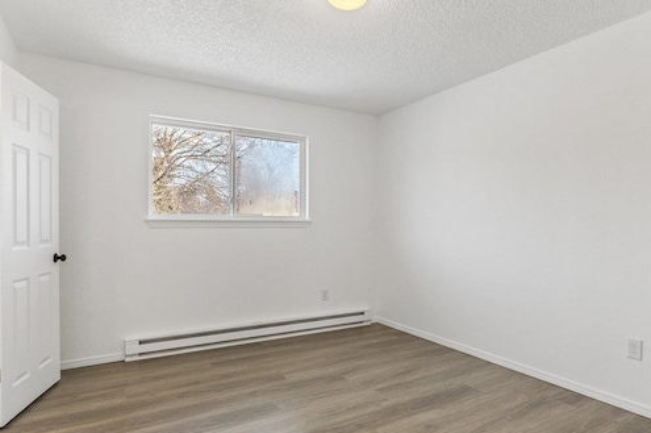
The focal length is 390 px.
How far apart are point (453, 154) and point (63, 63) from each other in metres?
3.40

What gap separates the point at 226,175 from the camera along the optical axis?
13.2 feet

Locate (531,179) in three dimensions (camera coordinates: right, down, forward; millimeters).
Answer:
(1641, -290, 2963)

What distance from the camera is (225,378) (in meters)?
2.99

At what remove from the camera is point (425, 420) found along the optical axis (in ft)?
7.34

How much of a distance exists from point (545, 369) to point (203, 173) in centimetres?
345

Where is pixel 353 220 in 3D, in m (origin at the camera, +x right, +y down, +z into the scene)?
(0.34, 0.05, 4.60)

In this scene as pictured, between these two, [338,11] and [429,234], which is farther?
[429,234]

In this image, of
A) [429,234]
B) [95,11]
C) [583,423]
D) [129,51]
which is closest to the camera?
[583,423]

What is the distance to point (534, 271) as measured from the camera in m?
2.91

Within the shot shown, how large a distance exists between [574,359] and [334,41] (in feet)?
9.41

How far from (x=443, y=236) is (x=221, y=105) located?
252 centimetres

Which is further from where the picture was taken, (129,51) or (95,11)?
(129,51)

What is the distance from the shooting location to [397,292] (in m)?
4.36

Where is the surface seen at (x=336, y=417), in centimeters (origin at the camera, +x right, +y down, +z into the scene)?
(7, 121, 231)

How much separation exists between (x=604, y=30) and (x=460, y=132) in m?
1.34

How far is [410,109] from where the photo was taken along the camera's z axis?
168 inches

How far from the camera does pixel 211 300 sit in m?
3.81

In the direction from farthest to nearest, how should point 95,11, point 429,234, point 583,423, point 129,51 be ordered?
point 429,234 > point 129,51 > point 95,11 > point 583,423

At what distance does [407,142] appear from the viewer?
4.31 meters

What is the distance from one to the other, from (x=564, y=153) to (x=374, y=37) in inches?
63.8

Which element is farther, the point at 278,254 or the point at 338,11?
the point at 278,254

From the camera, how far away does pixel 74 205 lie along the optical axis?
3.36m
